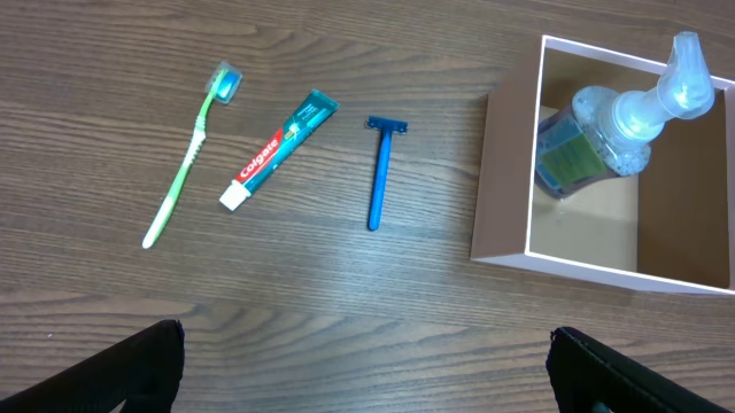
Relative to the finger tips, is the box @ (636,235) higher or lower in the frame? higher
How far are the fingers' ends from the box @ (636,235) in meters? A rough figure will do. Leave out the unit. 0.42
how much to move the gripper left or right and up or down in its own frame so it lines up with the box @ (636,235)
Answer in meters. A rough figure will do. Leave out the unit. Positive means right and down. [0.29, 0.13]
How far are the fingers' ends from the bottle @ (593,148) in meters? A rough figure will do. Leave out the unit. 0.29
